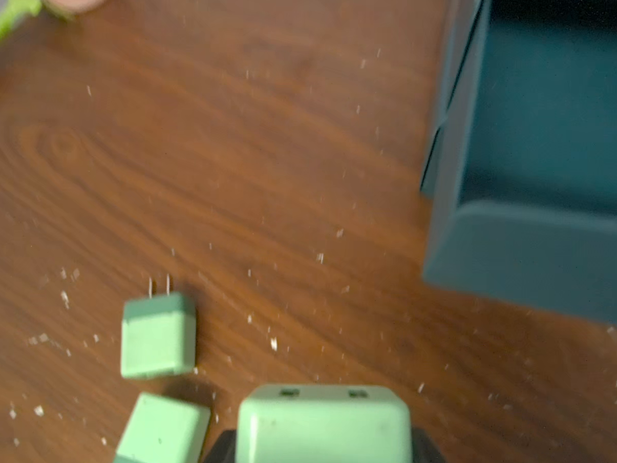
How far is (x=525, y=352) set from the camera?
0.216 metres

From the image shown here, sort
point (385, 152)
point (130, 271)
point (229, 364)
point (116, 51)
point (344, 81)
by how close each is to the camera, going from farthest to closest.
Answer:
point (116, 51), point (344, 81), point (385, 152), point (130, 271), point (229, 364)

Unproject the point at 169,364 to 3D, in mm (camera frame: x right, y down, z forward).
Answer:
(-85, 77, 206)

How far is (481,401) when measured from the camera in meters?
0.205

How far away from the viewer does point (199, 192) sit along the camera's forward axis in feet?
0.967

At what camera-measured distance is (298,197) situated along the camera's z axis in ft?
0.927

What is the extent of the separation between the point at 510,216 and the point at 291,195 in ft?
0.641

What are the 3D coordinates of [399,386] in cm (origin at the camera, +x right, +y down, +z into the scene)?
(5.7, 9.2, 21.3)

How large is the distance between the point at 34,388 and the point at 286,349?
0.592ft

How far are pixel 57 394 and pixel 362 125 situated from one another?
0.304 metres

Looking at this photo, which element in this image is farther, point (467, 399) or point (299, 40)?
point (299, 40)

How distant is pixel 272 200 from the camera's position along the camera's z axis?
28.4 centimetres

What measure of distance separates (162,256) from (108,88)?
204 millimetres

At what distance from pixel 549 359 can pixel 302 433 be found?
0.681ft

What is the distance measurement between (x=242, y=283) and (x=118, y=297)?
0.097m

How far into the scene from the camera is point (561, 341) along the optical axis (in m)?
0.217

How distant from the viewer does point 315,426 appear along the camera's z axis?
7.5cm

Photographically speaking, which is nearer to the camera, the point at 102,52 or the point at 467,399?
the point at 467,399

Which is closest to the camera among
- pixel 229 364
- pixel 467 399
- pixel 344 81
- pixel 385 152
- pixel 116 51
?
pixel 467 399

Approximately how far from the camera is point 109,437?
214mm

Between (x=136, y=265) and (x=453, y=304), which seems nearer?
(x=453, y=304)

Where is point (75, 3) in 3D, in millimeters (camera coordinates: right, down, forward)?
(-273, -246, 414)

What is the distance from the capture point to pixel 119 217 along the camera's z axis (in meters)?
0.291
